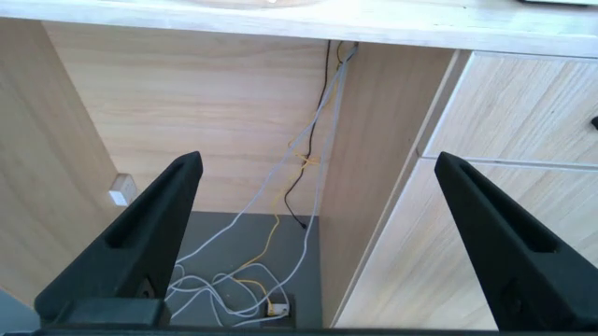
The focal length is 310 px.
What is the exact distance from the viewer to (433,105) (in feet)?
1.044

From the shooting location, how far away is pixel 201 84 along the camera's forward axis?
2.779 feet

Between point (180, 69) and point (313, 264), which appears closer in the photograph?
point (180, 69)

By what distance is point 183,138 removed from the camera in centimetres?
98.4

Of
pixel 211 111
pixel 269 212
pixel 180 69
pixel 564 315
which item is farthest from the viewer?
pixel 269 212

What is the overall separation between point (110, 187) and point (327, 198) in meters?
0.717

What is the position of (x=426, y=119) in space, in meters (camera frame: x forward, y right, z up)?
(0.331, 0.134, 0.059)

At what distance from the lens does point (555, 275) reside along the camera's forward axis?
0.246 feet

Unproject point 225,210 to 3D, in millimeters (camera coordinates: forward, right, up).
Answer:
(1240, -289, -136)

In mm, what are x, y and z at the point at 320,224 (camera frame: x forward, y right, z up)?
(1162, 79, -179)

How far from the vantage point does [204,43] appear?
0.768 m

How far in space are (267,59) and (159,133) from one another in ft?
1.408

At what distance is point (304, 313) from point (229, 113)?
0.671 m

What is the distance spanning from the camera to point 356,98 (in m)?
0.675

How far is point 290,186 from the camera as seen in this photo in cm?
112.8

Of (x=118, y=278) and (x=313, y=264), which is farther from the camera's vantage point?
(x=313, y=264)

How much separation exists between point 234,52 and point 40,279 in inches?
29.06

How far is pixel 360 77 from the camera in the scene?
654 millimetres

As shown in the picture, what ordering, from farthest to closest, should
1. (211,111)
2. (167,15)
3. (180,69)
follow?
(211,111), (180,69), (167,15)

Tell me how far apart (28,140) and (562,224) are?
1037mm

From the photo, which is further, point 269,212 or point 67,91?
point 269,212

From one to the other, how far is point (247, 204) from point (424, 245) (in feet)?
2.720

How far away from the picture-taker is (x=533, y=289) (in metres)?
0.078
